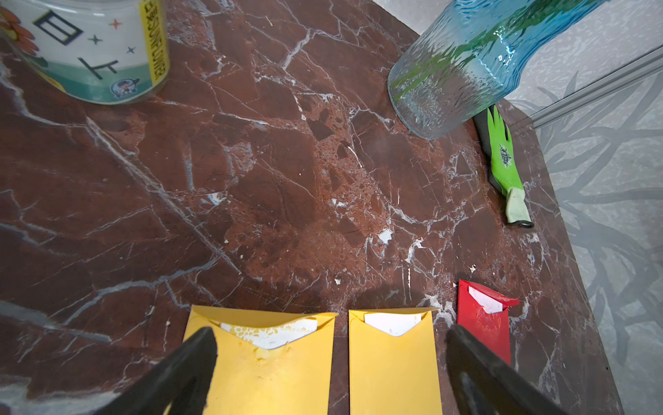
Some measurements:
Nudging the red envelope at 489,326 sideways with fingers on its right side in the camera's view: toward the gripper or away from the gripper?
Toward the gripper
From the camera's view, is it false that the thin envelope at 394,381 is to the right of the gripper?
No
